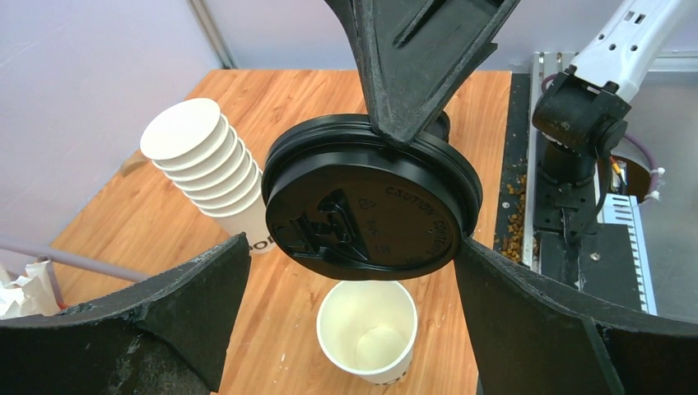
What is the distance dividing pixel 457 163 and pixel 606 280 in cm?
38.0

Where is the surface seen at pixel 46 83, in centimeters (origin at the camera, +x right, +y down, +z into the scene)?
(-50.8, -19.3, 57.8)

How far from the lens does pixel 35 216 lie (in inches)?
23.10

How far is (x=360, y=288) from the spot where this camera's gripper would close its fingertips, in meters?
0.192

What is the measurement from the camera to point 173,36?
782 millimetres

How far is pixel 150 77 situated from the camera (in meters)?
0.745

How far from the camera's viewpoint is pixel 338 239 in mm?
139

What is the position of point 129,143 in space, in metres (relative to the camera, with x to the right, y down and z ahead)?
(-0.463, -0.117, 0.722)

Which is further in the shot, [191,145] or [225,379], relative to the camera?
[225,379]

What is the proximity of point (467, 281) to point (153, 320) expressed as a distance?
0.103 m

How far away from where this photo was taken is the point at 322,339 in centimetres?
30.3

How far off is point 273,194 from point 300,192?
0.011m

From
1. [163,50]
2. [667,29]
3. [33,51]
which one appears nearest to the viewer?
[667,29]

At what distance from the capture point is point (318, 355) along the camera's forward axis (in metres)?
0.403

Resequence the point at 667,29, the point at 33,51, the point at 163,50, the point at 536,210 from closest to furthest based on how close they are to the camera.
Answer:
the point at 667,29 < the point at 536,210 < the point at 33,51 < the point at 163,50

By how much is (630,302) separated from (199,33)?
0.965 metres

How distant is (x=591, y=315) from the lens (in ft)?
0.237

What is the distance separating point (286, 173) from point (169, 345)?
0.063m

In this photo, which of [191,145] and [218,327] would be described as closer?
[218,327]

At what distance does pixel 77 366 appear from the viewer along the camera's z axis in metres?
0.056

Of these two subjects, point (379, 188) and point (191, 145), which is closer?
point (379, 188)

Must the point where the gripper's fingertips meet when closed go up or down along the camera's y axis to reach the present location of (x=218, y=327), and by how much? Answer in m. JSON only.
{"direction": "down", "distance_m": 0.023}

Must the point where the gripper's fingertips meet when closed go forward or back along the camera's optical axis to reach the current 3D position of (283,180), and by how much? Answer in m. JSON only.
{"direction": "back", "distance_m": 0.026}

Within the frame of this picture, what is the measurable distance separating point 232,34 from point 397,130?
90.1 centimetres

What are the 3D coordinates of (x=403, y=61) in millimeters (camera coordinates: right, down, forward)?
(16, -47, 118)

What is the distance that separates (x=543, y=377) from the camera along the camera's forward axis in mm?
81

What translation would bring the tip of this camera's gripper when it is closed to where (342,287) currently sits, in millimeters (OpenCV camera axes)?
(-10, 63, 180)
